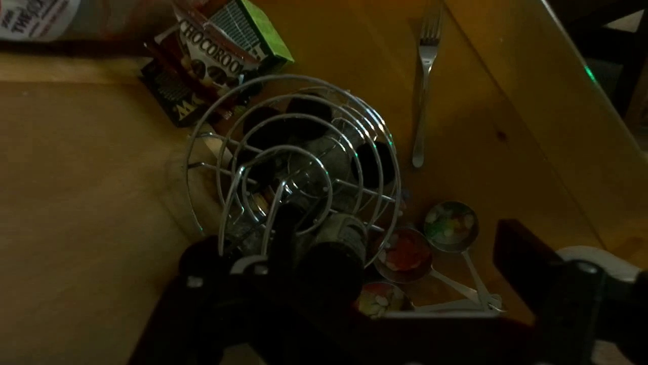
the spot at pixel x=37, y=96 camera range:
11.1 inches
the dark-capped bottle at pixel x=343, y=230 camera range:
10.9 inches
the fork at pixel x=426, y=76 camera range:
16.5 inches
the spot at pixel x=25, y=185 camera range:
9.3 inches
the spot at pixel x=609, y=214 camera range:
16.7 inches
the spot at pixel x=132, y=243 camera range:
10.9 inches
